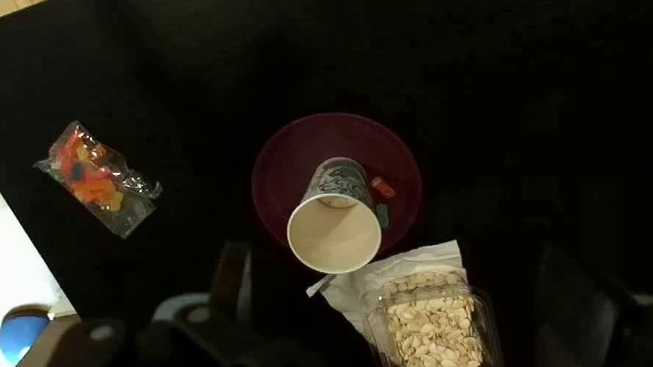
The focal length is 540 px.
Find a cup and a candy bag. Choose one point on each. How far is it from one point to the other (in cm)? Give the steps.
Cup: at (338, 220), depth: about 59.1 cm
Candy bag: at (93, 176), depth: about 62.6 cm
Offset in the image plane: about 28.6 cm
Depth offset = 62.6 - 59.1 = 3.5 cm
Distance = sqrt(offset in the image plane^2 + depth offset^2) = sqrt(28.6^2 + 3.5^2) = 28.8 cm
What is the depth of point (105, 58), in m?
0.568
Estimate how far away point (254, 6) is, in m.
0.522
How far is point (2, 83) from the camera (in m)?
0.598
